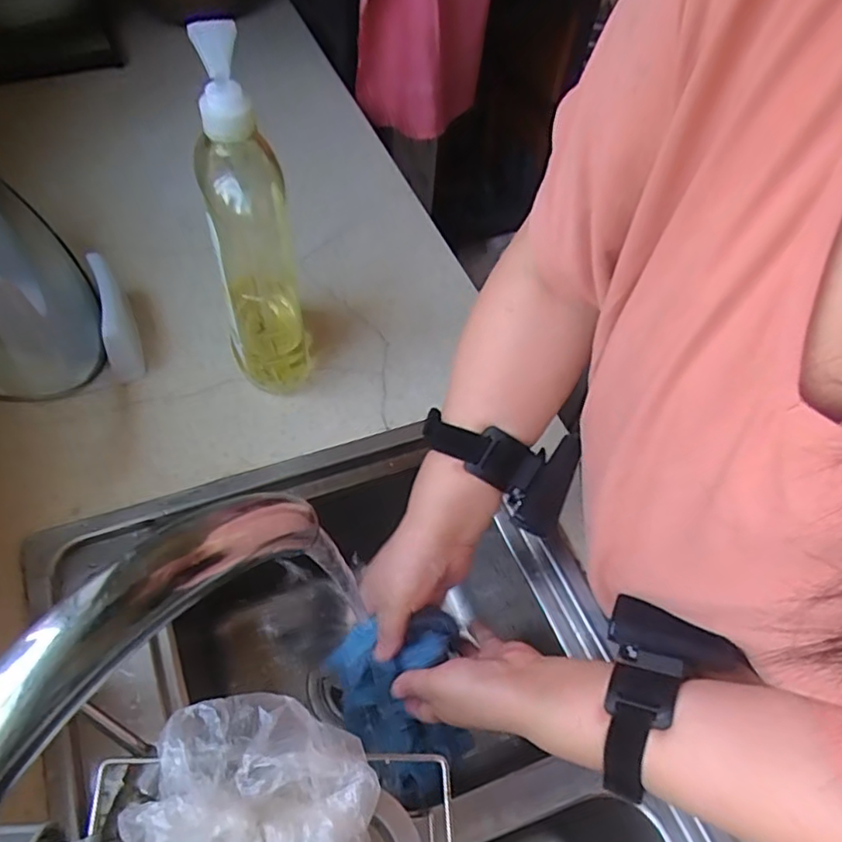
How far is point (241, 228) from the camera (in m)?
0.46
